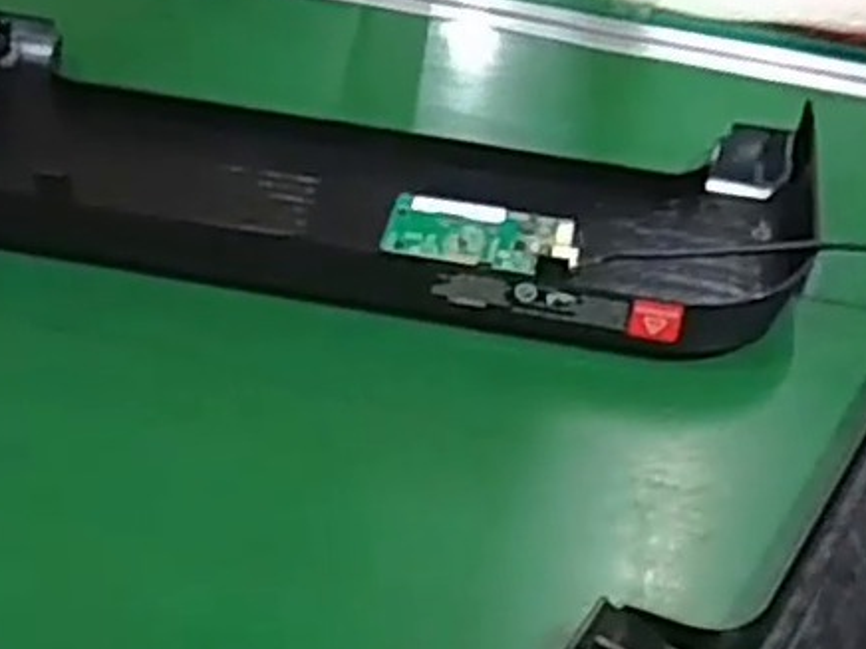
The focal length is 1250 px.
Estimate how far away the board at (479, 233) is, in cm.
64.8
